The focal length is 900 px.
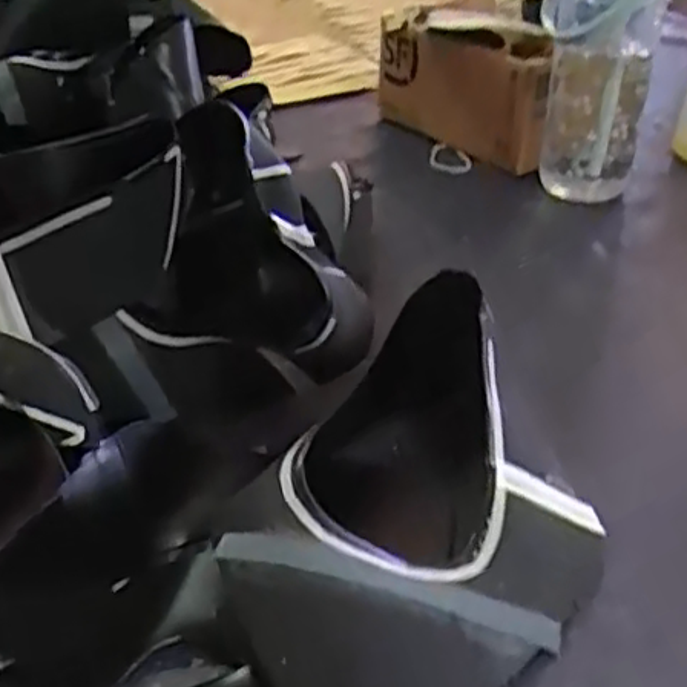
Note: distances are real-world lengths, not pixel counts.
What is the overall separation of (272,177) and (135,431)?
17.6 cm

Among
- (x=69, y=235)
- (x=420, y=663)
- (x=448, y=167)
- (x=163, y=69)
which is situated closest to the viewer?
(x=420, y=663)

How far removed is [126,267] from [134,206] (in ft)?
0.16

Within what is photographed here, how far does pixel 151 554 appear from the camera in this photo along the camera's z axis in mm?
446

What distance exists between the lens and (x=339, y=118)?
101.5 cm

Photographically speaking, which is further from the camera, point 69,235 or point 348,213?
point 348,213

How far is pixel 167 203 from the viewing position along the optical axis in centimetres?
54.4

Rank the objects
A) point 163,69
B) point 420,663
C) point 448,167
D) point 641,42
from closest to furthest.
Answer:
1. point 420,663
2. point 163,69
3. point 641,42
4. point 448,167

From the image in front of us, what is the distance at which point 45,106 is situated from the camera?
715 mm

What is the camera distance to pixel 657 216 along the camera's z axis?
776 millimetres

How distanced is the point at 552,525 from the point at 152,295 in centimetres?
29.0

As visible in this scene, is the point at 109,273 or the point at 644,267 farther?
the point at 644,267

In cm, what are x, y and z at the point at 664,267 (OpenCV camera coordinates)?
(24.0, -5.7, 69.4)

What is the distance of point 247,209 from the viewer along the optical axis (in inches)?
22.56

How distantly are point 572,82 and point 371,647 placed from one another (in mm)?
552

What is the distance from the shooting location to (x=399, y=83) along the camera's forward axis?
0.95m

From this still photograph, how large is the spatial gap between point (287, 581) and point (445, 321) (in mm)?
202

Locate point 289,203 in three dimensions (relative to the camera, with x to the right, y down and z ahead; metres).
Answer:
(-0.034, -0.086, 0.557)

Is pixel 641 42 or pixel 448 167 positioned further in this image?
pixel 448 167

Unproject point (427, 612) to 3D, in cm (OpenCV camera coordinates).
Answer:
(3.6, 11.6, 38.7)

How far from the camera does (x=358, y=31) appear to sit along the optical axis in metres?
1.22

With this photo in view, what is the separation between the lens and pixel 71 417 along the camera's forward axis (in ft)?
1.49

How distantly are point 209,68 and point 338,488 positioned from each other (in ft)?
1.26
